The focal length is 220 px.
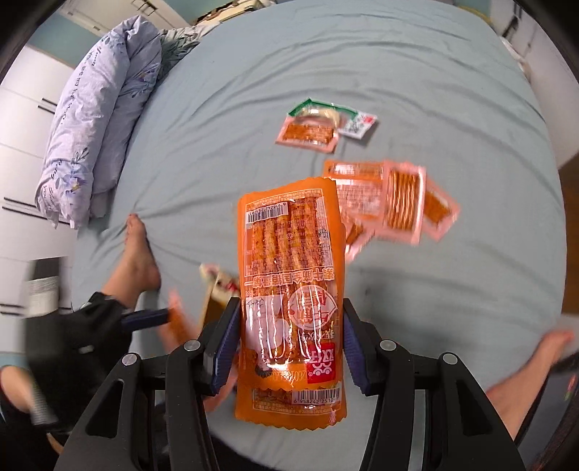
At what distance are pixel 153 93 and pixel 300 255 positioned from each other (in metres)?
1.083

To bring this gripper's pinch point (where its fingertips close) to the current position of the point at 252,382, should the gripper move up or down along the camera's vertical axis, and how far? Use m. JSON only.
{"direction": "down", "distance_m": 0.034}

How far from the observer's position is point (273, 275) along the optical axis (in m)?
0.111

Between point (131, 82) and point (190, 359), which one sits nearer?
point (190, 359)

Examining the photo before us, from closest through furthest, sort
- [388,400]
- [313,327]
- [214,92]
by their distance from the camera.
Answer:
[388,400]
[313,327]
[214,92]

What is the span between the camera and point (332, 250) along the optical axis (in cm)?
10.8

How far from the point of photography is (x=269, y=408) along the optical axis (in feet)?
0.292

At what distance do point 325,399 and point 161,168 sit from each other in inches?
23.57

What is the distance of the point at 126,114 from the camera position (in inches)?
23.94

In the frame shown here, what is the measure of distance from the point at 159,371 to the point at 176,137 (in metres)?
0.599

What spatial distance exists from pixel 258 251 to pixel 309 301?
0.038 m

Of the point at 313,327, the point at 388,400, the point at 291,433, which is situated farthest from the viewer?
the point at 291,433

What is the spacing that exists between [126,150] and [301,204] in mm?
899

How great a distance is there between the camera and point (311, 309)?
101 millimetres

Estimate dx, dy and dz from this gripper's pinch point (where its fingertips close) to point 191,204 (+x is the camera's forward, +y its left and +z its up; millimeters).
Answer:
(291, 200, 114)

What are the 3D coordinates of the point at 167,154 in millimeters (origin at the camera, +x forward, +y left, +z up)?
(495, 321, 235)

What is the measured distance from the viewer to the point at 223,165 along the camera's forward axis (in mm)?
404

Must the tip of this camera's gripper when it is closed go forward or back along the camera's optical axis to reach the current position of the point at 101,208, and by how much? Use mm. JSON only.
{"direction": "forward", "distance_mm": 487}

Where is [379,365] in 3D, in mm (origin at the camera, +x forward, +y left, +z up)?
(69, -34, -46)

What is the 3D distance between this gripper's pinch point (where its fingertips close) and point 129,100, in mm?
1015

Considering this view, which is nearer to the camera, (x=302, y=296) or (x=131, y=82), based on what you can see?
(x=302, y=296)

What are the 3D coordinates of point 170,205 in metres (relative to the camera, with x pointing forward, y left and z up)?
(0.445, 0.263, 0.082)

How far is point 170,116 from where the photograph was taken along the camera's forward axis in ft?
1.790

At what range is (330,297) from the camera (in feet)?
0.335

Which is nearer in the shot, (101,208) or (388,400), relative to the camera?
(388,400)

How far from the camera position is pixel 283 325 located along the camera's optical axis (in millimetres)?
101

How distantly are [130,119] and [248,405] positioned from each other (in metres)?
1.011
